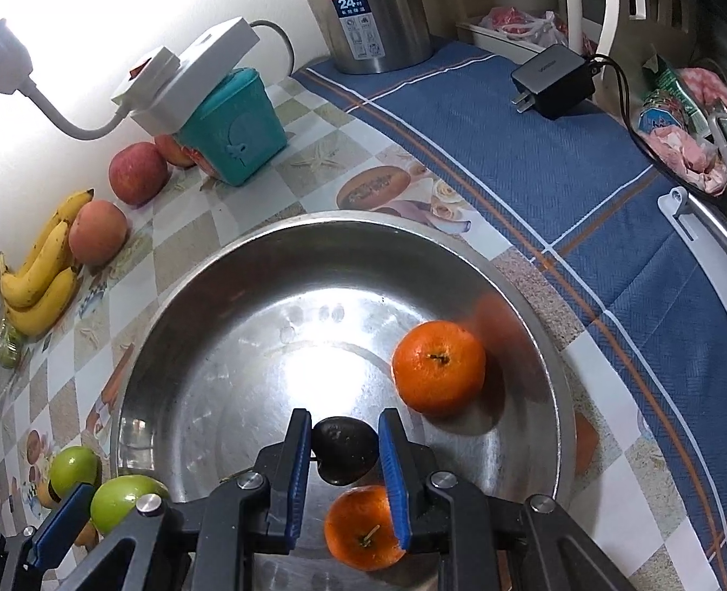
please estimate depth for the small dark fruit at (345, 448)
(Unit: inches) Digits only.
5
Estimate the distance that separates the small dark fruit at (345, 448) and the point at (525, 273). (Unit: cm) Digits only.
13
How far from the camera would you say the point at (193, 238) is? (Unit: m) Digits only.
0.25
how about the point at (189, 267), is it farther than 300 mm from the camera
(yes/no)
No
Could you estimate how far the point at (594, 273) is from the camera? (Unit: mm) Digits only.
155
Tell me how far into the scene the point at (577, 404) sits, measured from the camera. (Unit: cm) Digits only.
13
